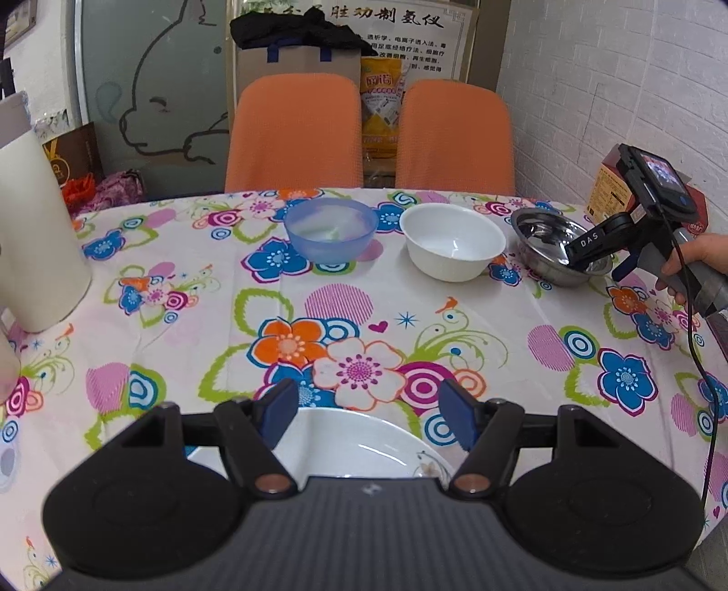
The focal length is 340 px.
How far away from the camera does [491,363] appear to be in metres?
0.279

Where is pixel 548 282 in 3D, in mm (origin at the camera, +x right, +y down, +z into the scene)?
(209, -24, 374)

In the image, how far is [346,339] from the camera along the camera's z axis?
0.287m

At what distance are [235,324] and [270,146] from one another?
687mm

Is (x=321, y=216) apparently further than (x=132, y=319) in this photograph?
Yes

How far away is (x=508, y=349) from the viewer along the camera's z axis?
292mm

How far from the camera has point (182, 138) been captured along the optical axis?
46.74 inches

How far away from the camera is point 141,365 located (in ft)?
0.786

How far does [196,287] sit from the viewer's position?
31.8 cm

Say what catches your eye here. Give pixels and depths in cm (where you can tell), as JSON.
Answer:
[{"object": "white plate", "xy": [351, 448], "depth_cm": 19.1}, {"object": "tall white jug", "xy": [34, 227]}, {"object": "blue plastic bowl", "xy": [331, 233]}, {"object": "white bowl", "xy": [453, 240], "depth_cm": 39.7}, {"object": "steel bowl", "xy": [561, 246]}]

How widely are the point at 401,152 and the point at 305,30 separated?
0.562m

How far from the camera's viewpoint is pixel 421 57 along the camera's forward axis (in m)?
1.072

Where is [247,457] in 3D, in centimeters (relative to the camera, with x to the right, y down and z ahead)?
(-2.9, 3.5, 6.7)

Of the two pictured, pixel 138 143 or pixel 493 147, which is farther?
pixel 138 143

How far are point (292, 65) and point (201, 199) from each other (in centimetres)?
75.6

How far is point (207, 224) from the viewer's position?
40.7 centimetres

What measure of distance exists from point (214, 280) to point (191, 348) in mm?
90

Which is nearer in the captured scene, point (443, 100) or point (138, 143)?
point (443, 100)
